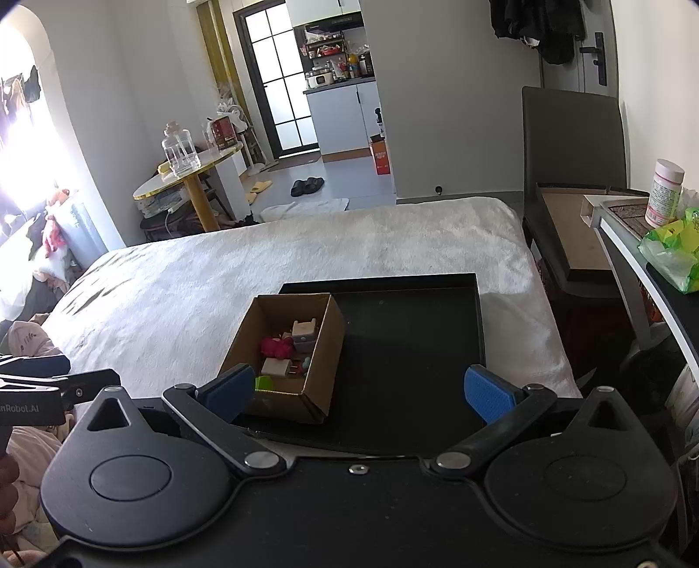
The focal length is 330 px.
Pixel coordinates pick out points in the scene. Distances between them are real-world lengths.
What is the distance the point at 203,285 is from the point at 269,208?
4.911 feet

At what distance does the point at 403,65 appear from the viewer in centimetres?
131.3

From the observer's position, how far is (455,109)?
1.411 m

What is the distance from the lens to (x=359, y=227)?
2.845 feet

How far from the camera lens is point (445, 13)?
108.6cm

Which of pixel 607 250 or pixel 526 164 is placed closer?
pixel 607 250

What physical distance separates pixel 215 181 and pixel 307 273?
141.9 cm

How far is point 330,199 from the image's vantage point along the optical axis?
6.952 feet

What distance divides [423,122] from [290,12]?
180.8 centimetres

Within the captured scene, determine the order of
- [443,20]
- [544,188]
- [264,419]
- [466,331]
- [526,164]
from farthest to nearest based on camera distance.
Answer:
[443,20] → [526,164] → [544,188] → [466,331] → [264,419]

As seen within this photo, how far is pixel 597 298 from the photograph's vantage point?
0.516m

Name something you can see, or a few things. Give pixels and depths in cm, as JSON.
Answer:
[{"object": "cardboard box", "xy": [280, 350], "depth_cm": 51.1}]

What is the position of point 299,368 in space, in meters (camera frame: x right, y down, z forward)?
(-0.094, 0.129, 0.502)

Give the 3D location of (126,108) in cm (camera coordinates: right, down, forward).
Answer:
(-141.5, -109.0, 137.5)

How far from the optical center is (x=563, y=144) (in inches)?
28.83

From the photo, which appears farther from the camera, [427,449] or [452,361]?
[452,361]

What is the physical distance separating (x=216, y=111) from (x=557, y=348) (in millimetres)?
2249

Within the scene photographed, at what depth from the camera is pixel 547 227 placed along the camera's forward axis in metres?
0.678
